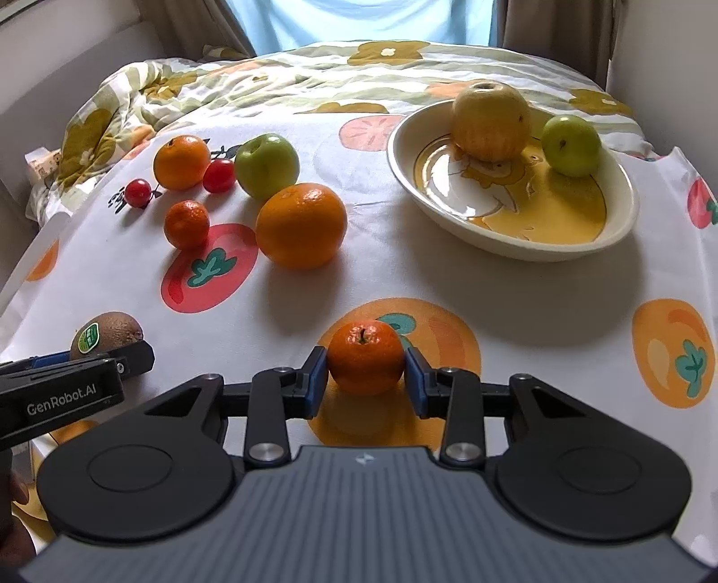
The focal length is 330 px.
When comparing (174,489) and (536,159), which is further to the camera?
(536,159)

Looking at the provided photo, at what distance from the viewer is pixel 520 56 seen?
2.915 feet

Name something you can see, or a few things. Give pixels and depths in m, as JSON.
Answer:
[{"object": "small mandarin", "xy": [365, 356], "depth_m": 0.125}, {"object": "cream bowl", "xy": [623, 224], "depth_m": 0.169}, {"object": "yellow pear", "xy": [490, 120], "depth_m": 0.223}, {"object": "green apple", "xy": [267, 166], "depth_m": 0.233}, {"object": "small green fruit", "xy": [571, 144], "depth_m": 0.211}]

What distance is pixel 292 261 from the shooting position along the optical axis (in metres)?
0.196

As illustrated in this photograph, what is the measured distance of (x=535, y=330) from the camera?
0.171m

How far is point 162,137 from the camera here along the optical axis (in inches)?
15.51

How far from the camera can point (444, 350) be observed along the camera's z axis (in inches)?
6.78

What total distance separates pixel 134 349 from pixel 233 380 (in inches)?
2.34

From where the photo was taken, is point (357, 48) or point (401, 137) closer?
point (401, 137)

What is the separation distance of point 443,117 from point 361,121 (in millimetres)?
96

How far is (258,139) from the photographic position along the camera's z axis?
24.0 centimetres

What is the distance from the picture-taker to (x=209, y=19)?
1184mm

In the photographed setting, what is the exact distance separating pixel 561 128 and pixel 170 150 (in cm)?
34.5

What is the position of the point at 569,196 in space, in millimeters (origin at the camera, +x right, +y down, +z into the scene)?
(164, -64, 225)

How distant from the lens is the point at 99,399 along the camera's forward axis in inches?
3.97

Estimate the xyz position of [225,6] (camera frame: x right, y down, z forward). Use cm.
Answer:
(-68.3, -134.0, 113.2)

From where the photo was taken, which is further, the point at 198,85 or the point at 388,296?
the point at 198,85

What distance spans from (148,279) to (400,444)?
22.2cm
